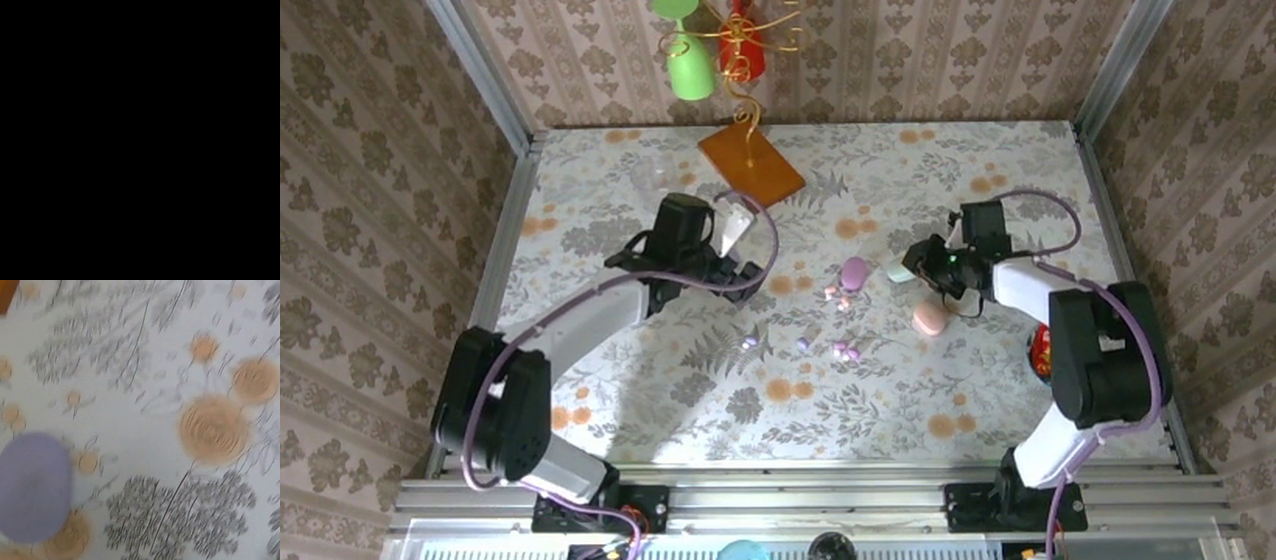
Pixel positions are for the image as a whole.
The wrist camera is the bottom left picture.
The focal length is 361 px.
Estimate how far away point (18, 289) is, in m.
0.27
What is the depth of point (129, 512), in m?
0.21
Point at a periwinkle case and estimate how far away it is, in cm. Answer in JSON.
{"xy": [31, 486], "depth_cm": 19.3}
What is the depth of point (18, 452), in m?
0.20
